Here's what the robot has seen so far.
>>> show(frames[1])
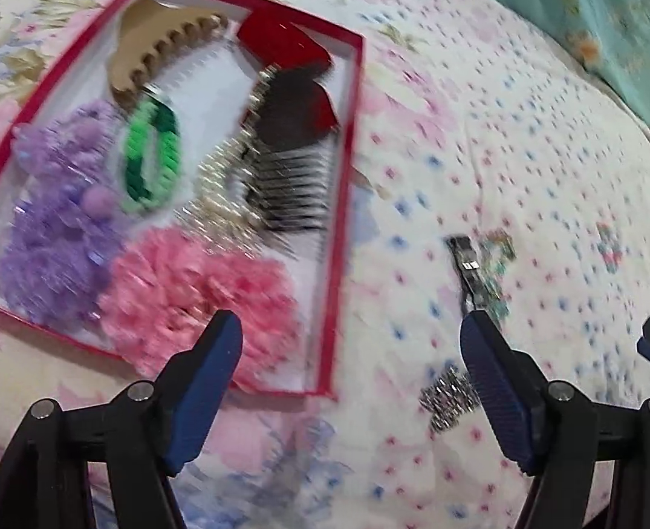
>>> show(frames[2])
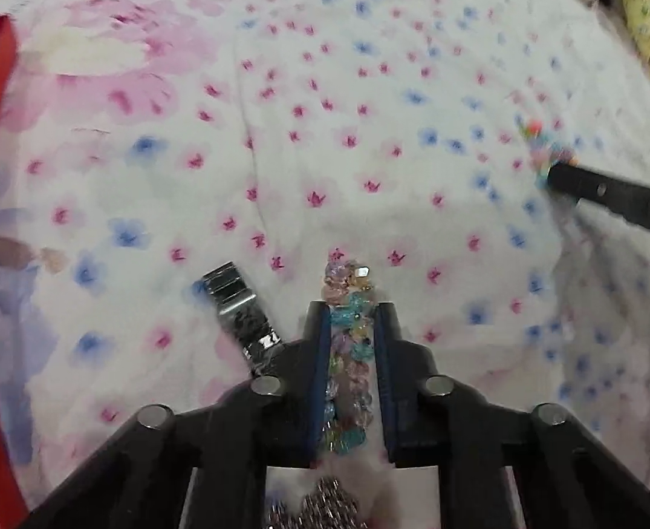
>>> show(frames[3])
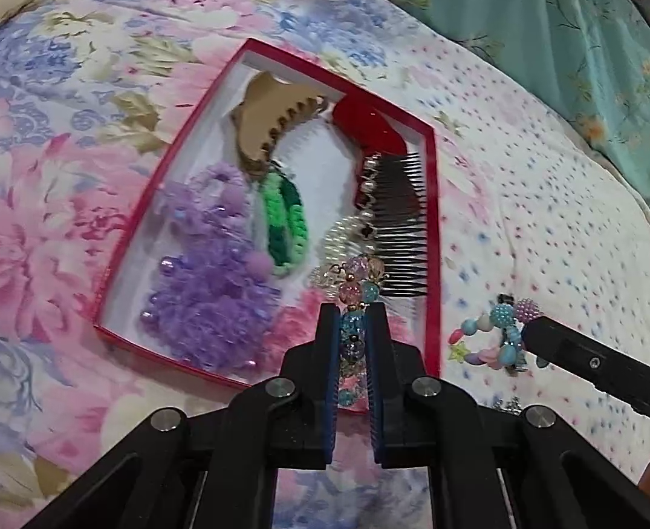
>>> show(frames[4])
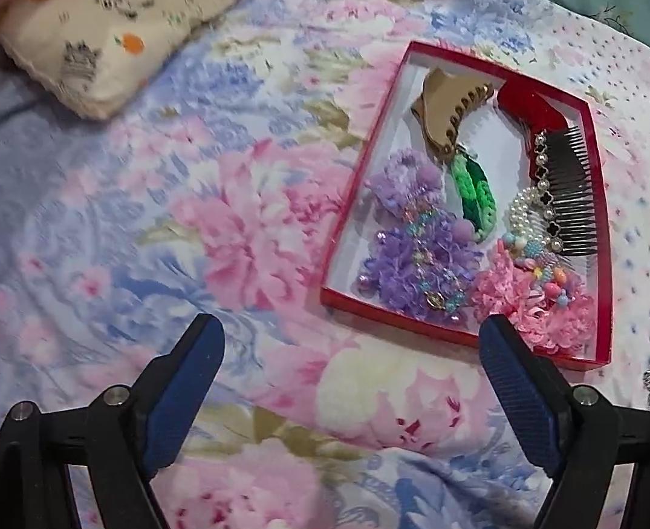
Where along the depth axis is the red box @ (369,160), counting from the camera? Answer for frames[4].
Approx. 28.1 centimeters.
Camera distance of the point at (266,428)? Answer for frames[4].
Approx. 19.5 centimeters.
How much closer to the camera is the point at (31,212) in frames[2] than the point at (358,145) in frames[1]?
14.3 centimeters.
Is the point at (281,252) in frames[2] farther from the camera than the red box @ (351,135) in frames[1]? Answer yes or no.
No.
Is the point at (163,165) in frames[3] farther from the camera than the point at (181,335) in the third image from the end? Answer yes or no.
Yes.
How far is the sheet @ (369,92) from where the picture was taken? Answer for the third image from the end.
Approx. 19.8 centimeters.
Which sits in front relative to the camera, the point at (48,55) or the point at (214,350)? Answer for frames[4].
The point at (214,350).
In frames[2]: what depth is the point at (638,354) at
Approx. 16.8 centimeters.
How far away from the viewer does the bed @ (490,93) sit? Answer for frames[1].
Approx. 38.6 centimeters.
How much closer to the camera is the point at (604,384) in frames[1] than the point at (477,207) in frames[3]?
13.4 centimeters.
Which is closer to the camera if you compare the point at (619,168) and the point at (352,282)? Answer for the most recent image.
The point at (352,282).
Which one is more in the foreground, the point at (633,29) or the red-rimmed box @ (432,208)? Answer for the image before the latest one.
The red-rimmed box @ (432,208).
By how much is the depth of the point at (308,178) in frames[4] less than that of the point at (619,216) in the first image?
8.4 centimeters.
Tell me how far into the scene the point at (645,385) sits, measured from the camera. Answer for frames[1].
Approx. 26.4 centimeters.
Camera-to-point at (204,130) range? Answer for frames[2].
Approx. 16.7 centimeters.
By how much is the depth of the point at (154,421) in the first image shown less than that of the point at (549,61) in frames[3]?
42.1 centimeters.
